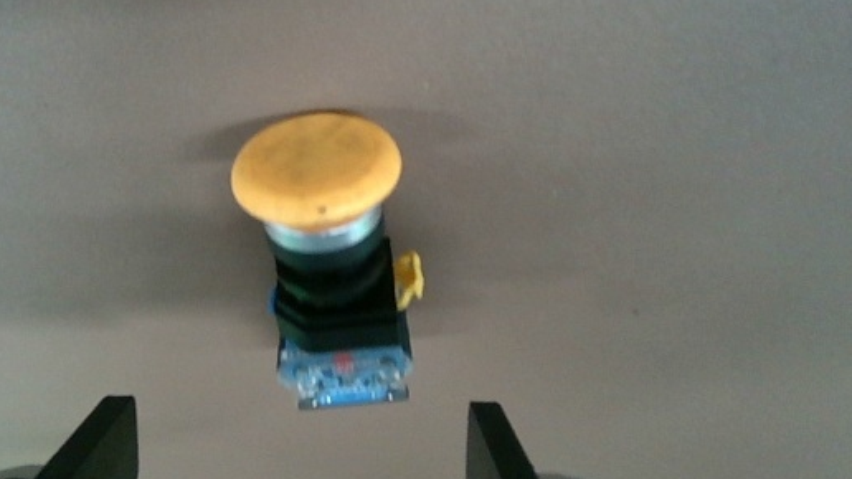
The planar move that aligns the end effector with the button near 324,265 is 6 millimeters right and 49 millimeters up.
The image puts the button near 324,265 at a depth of 149 millimeters.
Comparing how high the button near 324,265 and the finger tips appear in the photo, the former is higher.
